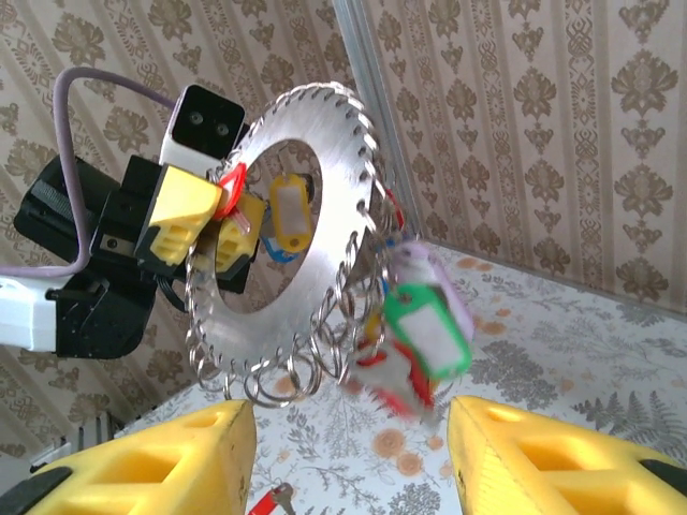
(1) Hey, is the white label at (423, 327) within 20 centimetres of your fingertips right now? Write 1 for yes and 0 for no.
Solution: 1
